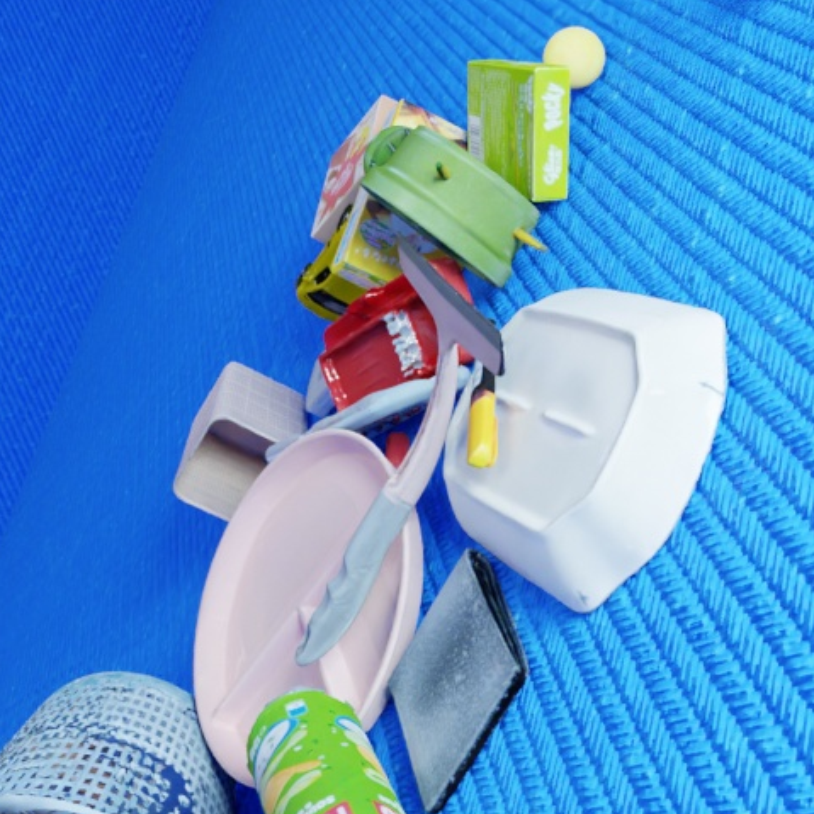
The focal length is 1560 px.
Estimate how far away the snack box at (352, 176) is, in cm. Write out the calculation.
Opposite edges: (419, 106), (336, 275)
Real size across the view ≈ 13.7 cm
Size in pixels = √((419 - 336)² + (275 - 106)²) = 188 px
Depth = focal length · real size / size in pixels = 1560 · 13.7 / 188 = 113.7 cm
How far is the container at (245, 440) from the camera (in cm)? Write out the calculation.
Opposite edges: (275, 381), (198, 510)
Real size across the view ≈ 12.6 cm
Size in pixels = √((275 - 198)² + (510 - 381)²) = 150 px
Depth = focal length · real size / size in pixels = 1560 · 12.6 / 150 = 131.0 cm
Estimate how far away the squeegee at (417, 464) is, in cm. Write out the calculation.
Opposite edges: (404, 239), (299, 665)
Real size across the view ≈ 25.2 cm
Size in pixels = √((404 - 299)² + (665 - 239)²) = 439 px
Depth = focal length · real size / size in pixels = 1560 · 25.2 / 439 = 89.5 cm
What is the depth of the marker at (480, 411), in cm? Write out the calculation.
Opposite edges: (485, 368), (485, 468)
Real size across the view ≈ 5.6 cm
Size in pixels = 468 - 368 = 100 px
Depth = focal length · real size / size in pixels = 1560 · 5.6 / 100 = 87.4 cm
